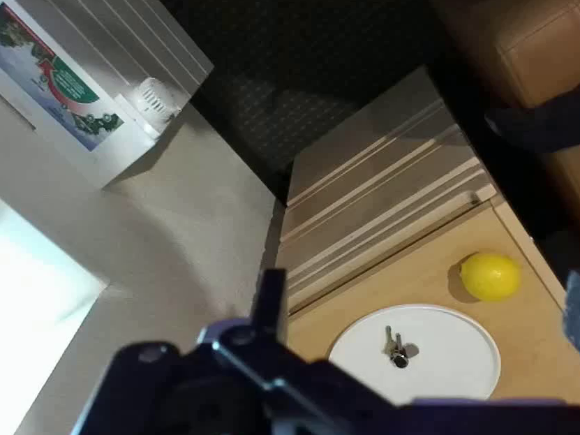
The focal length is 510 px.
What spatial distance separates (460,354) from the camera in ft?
2.496

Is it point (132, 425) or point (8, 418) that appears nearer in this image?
point (132, 425)

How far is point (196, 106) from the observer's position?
1334mm

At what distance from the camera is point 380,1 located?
123.8 cm

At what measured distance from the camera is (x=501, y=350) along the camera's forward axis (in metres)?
0.758

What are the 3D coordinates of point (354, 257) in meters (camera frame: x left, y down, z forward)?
(-0.097, 0.059, 0.754)

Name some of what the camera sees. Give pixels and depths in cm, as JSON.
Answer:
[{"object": "keys", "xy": [396, 350], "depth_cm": 75.3}, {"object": "plate", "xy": [456, 352], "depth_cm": 76.0}]

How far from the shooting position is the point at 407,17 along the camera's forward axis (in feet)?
4.101

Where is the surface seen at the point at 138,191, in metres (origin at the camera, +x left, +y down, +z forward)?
(0.262, -0.045, 0.923)

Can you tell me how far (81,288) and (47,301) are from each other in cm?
5.0

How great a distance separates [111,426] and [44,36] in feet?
2.516

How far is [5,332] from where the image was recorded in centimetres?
74.7

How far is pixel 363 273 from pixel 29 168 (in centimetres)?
49.1

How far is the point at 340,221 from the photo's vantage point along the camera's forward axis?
0.886m

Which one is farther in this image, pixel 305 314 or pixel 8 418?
pixel 305 314

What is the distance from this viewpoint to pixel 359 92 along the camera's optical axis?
135.3cm

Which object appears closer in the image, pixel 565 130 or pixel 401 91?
pixel 565 130

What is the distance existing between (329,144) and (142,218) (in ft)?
1.866
